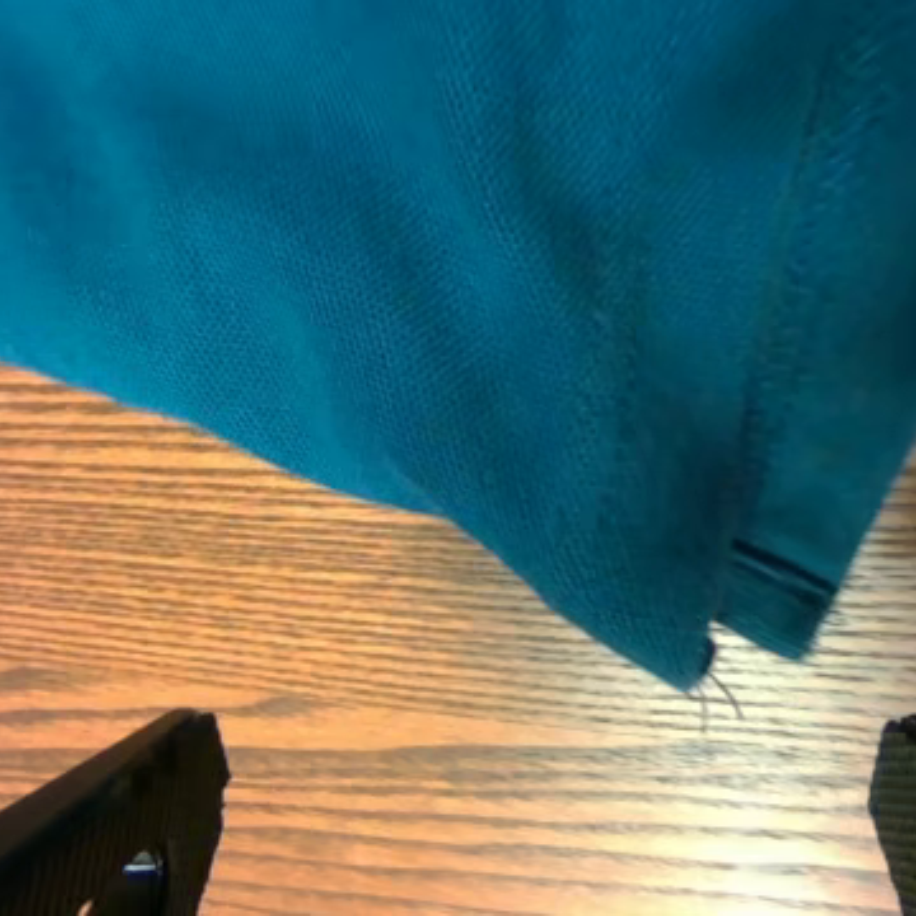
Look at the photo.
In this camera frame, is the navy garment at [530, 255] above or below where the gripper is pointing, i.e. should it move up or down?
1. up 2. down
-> 1
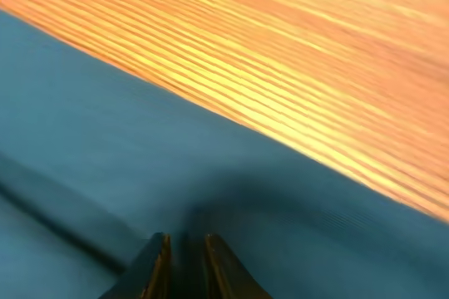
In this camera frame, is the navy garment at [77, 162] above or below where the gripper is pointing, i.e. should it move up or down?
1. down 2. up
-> 2
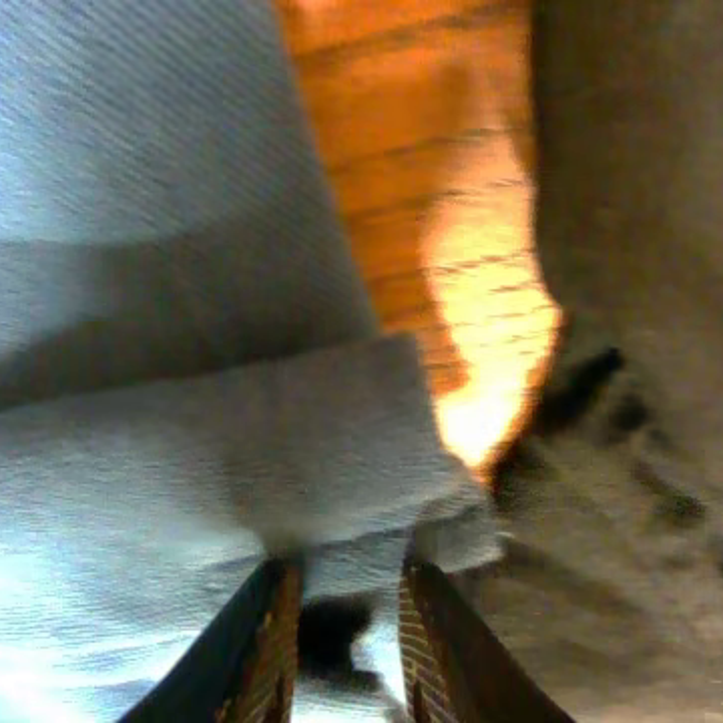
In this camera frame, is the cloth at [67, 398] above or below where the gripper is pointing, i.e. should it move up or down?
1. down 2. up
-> 2
